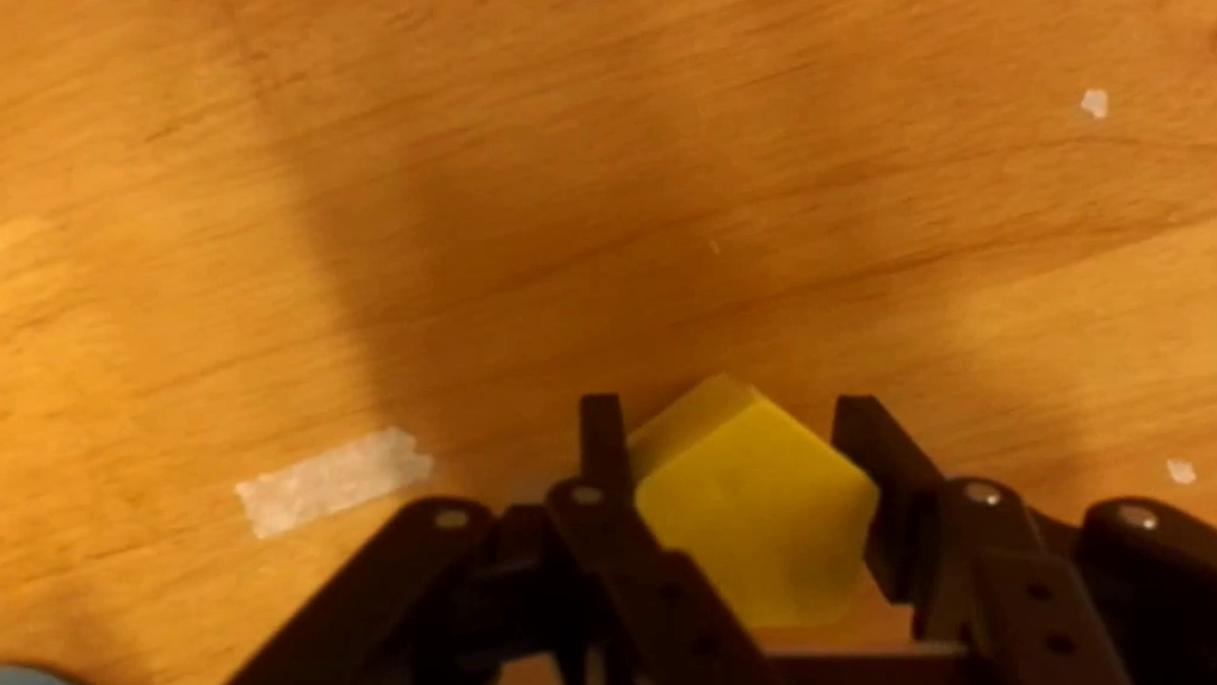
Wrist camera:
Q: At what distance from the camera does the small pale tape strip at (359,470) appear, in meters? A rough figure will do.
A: Approximately 0.19 m.
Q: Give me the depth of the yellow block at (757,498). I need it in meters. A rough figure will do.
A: The depth is 0.15 m.
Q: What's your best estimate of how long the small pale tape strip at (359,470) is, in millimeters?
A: My estimate is 39 mm.
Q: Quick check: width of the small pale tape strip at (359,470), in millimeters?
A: 13 mm, roughly.
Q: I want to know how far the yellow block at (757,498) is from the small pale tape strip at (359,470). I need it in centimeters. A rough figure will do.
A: It comes to 9 cm.
